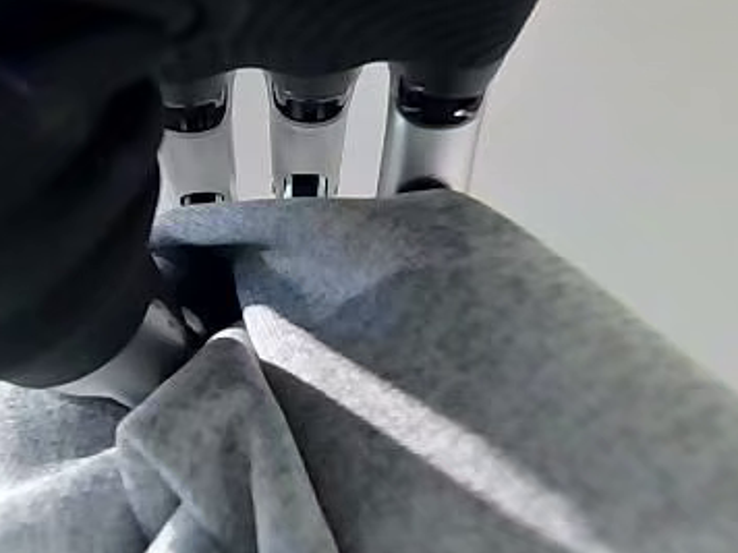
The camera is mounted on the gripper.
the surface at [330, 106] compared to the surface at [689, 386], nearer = the surface at [689, 386]
